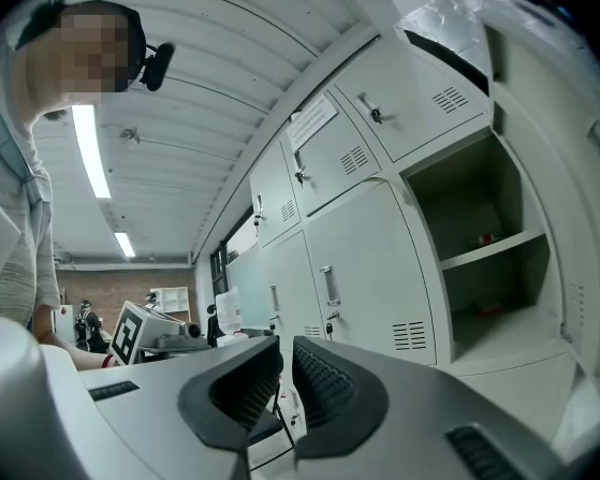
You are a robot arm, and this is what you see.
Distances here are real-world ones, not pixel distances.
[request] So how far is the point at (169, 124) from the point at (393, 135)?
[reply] 195.1 cm
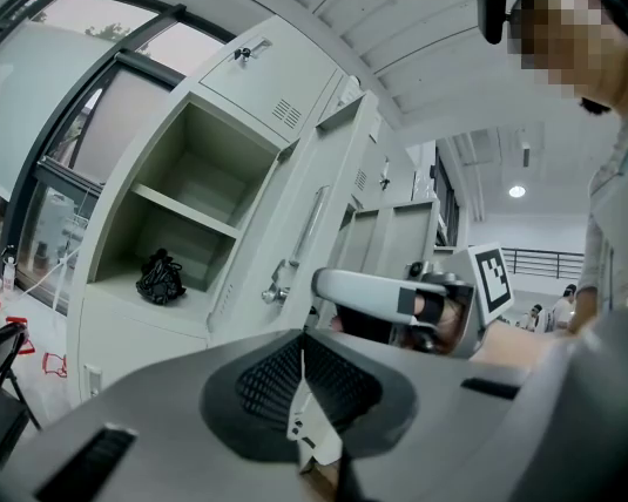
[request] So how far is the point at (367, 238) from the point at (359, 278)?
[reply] 37.5 cm
